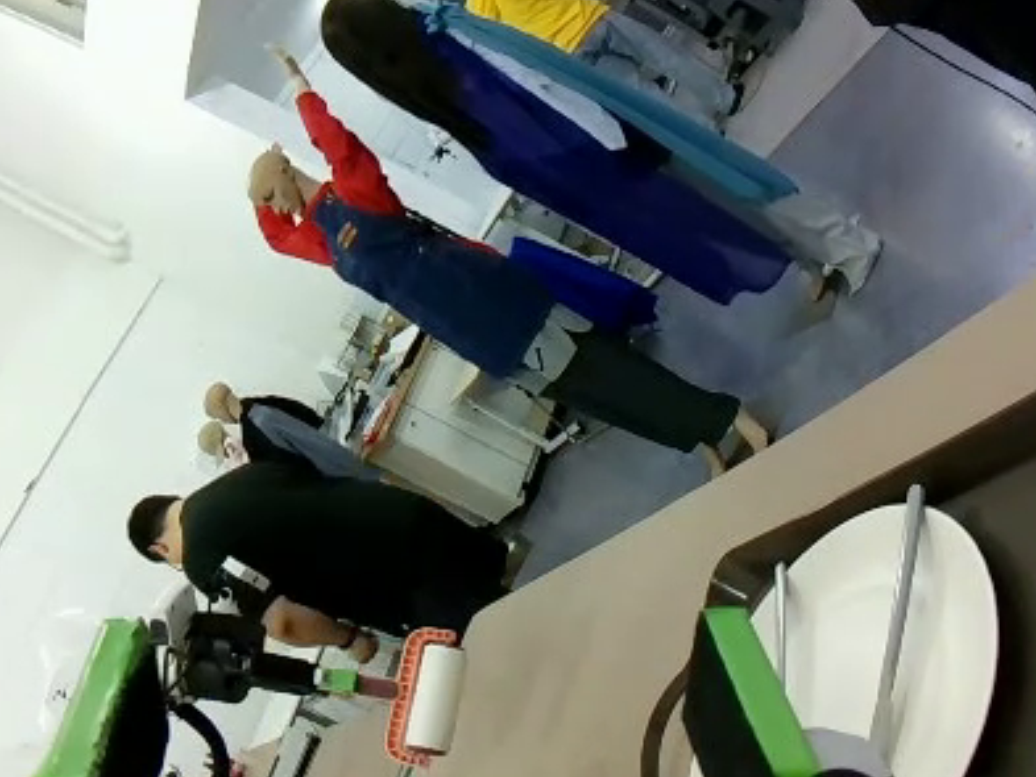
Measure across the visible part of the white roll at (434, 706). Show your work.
Actual span ~ 10.1 cm
Opposite edges: (426, 749), (446, 645)
Span in the image = sqrt((446 - 426)**2 + (749 - 645)**2) = 106 px
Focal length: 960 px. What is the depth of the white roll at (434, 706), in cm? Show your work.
Distance from the camera = focal length * actual span / span in the image = 960 * 10.1 / 106 = 91.5 cm
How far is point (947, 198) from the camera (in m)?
2.135
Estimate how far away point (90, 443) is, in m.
4.907
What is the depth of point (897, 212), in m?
2.376
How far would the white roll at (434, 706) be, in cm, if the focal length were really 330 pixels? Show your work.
Distance from the camera = focal length * actual span / span in the image = 330 * 10.1 / 106 = 31.4 cm
